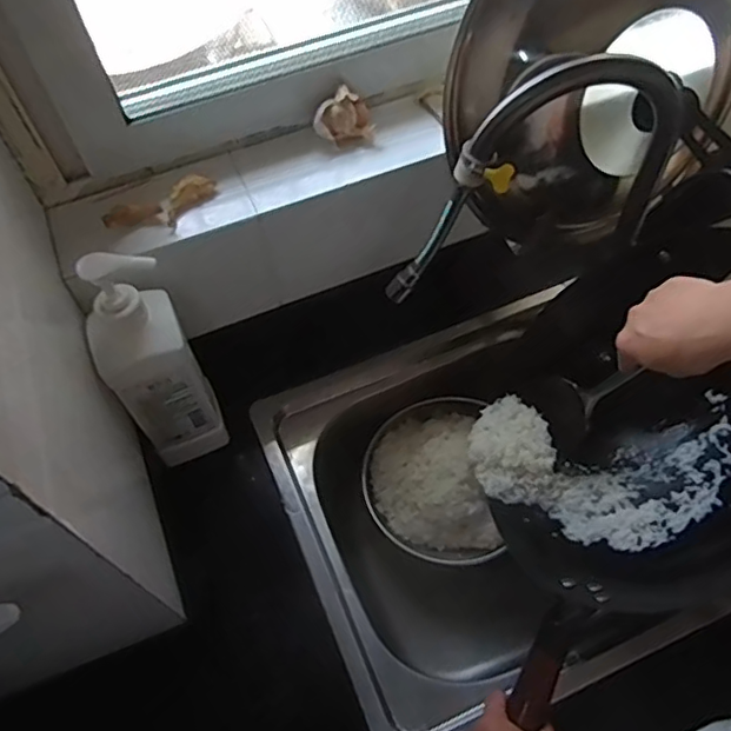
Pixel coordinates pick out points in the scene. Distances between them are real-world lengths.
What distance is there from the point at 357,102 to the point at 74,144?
272mm

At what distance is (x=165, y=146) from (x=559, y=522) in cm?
54.7

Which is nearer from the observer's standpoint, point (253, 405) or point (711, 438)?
point (711, 438)

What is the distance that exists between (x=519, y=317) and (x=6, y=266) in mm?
562

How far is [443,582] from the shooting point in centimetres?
84.2

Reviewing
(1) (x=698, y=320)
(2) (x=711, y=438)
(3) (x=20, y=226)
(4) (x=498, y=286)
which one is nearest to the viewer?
(1) (x=698, y=320)

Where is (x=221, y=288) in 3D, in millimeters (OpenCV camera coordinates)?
(-152, -81, 702)

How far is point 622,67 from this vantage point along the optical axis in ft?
1.760

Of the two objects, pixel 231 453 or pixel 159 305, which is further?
pixel 231 453

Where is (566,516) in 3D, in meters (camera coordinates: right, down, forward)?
(0.206, 0.155, 0.682)

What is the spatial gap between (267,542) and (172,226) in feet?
1.108

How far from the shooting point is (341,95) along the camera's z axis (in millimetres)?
654

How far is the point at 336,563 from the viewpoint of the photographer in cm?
69.8

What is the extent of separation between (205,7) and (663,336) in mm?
777

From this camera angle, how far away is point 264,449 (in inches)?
29.83

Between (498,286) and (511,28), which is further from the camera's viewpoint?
(498,286)

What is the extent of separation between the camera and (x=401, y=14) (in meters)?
0.654

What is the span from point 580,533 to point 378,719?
262mm

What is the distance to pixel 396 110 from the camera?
0.708 metres

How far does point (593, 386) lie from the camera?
69.9 centimetres

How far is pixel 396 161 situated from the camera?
2.204 ft

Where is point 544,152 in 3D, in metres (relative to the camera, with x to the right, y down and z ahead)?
(0.190, -0.226, 0.705)

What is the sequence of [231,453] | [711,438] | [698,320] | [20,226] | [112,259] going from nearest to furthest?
[698,320] < [112,259] < [20,226] < [711,438] < [231,453]
